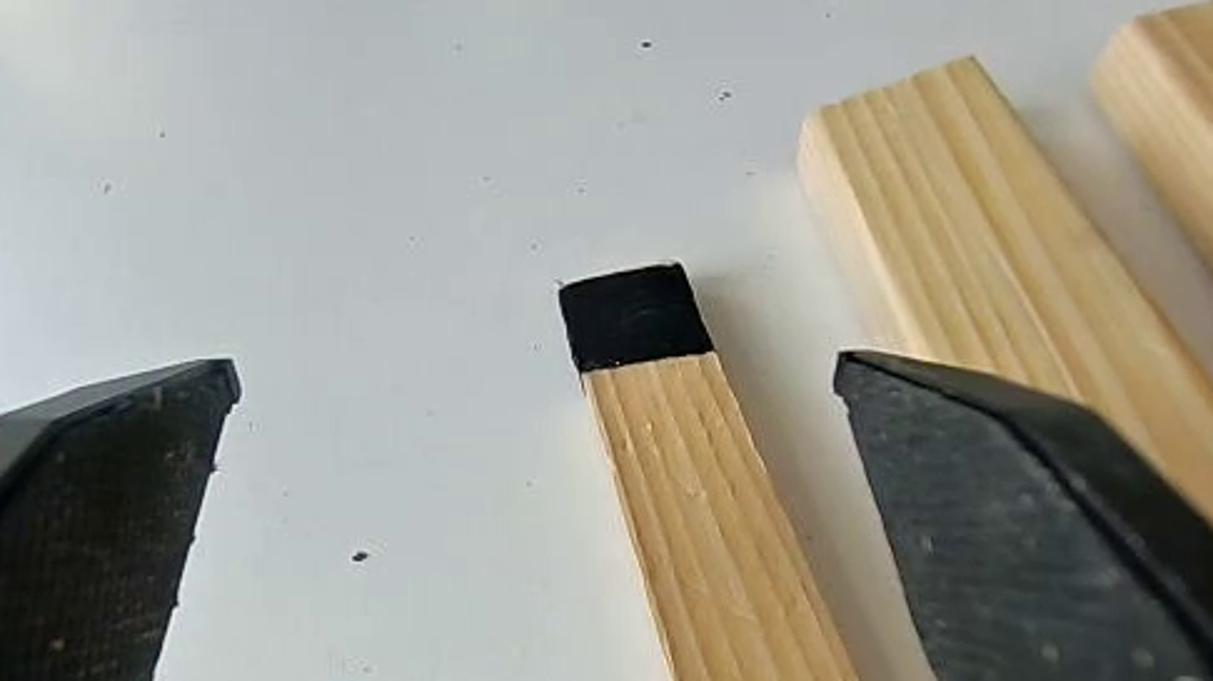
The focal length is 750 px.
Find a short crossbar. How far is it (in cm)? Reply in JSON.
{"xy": [712, 604], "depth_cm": 11.4}
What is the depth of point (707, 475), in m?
0.13
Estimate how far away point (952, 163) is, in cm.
14.5
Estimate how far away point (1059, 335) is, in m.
0.12
